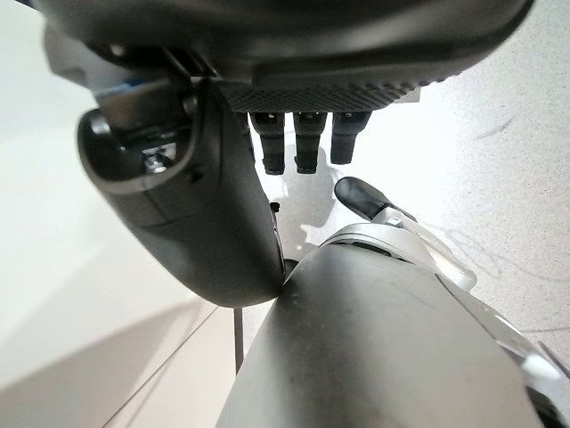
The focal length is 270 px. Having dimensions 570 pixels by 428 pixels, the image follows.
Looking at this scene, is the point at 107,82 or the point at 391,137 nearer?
the point at 107,82

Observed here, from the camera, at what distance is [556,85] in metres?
0.540

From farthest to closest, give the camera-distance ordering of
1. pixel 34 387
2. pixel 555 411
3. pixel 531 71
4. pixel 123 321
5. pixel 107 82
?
1. pixel 531 71
2. pixel 123 321
3. pixel 34 387
4. pixel 555 411
5. pixel 107 82

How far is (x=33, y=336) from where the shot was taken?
9.63 inches

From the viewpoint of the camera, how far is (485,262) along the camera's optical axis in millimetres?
607

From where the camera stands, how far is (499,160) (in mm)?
583

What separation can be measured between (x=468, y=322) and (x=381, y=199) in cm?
56.4

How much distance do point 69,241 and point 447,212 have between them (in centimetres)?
69.0

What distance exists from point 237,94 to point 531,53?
773 millimetres

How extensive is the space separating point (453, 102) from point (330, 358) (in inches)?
28.28

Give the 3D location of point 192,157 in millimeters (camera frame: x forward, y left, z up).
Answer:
(53, 18, 13)

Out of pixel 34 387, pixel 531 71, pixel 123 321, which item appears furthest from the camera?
pixel 531 71

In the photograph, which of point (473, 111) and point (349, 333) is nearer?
point (349, 333)

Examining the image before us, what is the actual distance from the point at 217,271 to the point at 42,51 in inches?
13.12

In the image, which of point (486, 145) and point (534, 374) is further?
point (486, 145)

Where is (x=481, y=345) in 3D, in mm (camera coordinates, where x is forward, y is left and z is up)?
(81, -59, -37)

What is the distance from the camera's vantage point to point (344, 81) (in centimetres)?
6.9

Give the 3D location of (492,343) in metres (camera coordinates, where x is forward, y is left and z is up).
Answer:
(0.084, -0.065, -0.038)

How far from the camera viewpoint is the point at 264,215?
0.078 m

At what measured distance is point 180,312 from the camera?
18.51 inches

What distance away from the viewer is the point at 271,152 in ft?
0.574

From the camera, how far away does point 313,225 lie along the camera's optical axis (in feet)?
2.484
